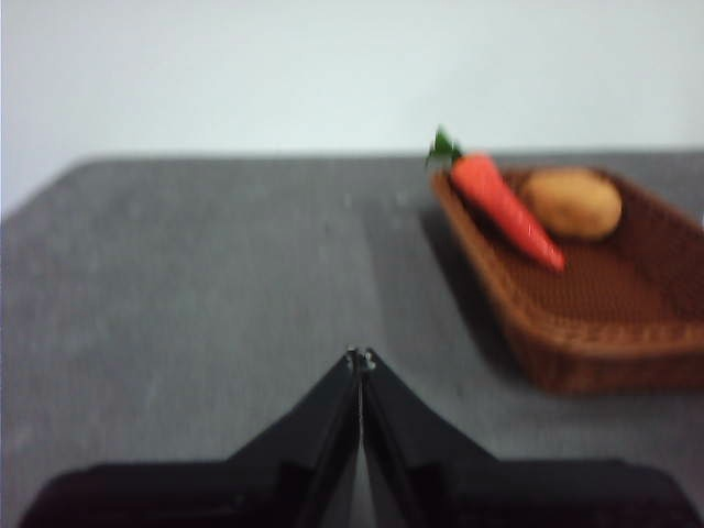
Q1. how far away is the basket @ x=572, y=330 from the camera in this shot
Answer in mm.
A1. 258 millimetres.

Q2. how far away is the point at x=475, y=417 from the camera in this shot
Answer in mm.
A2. 287 millimetres.

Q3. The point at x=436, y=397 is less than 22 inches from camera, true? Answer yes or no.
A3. Yes.

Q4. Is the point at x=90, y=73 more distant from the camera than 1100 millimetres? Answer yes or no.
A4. No.

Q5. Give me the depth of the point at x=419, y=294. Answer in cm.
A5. 40.1 centimetres.

